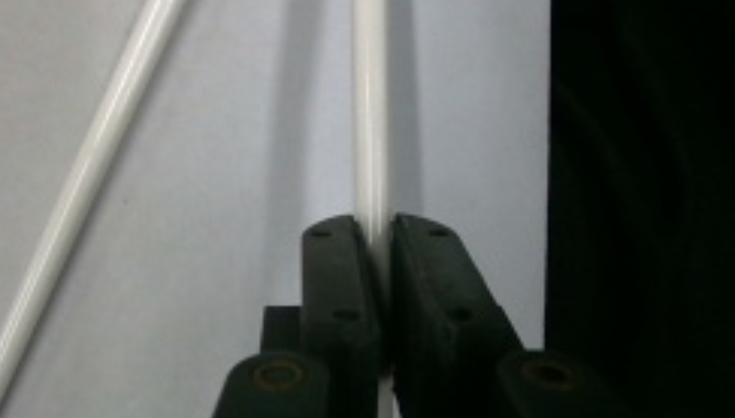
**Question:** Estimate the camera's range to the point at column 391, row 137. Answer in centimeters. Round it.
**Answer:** Close to 14 centimeters.

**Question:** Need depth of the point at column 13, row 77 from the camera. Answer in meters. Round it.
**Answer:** Approximately 0.13 meters.

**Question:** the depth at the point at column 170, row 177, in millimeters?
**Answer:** 136 millimeters or so.

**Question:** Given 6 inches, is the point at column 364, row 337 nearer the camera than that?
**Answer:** yep

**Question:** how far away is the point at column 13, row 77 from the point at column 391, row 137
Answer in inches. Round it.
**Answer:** It comes to 3 inches.

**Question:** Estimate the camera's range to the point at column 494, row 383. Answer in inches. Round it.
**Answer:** Its depth is about 3 inches.

